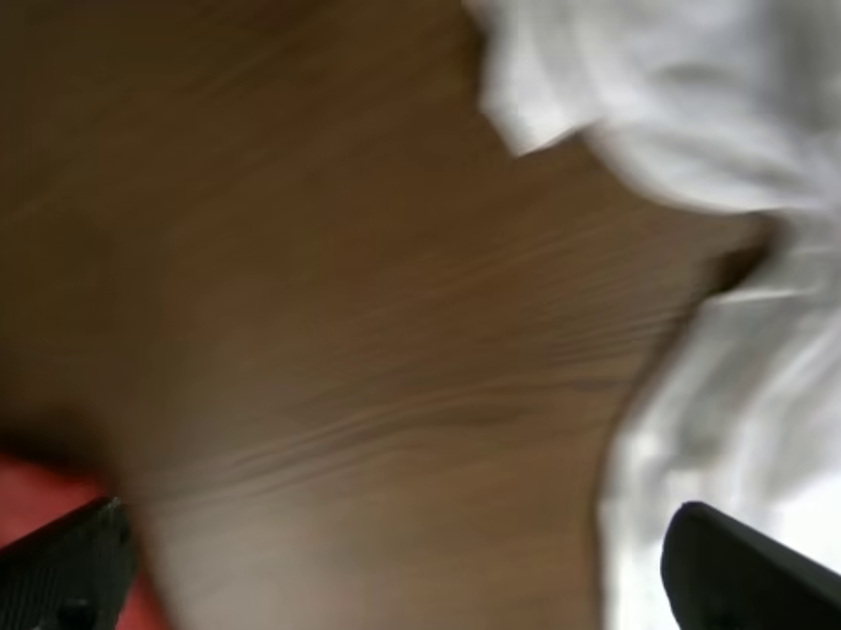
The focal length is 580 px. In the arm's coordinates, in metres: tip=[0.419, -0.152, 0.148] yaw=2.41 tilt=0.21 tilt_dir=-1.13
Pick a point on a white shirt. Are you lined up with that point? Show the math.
White shirt: pixel (797, 267)
Spot straight below the gripper: (475, 276)
Error right in the image ≈ 0.112 m
Error up in the image ≈ 0.016 m
Image right, in the arm's axes = (cos(yaw), sin(yaw)) = (cos(2.41), sin(2.41)) = (-0.744, 0.668)
Image up, in the arm's axes = (-sin(yaw), cos(yaw)) = (-0.668, -0.744)
Move = error right × image right + error up × image up = 0.112 × (-0.744, 0.668) + 0.016 × (-0.668, -0.744) = (-0.094, 0.063) m
Goal = tip + move = (0.419, -0.152) + (-0.094, 0.063) = (0.325, -0.089) m
Distance to move = √((-0.094)² + 0.063²) = 0.113 m
Lined up (within 0.02 m)? 0.113 ≥ 0.02, so no
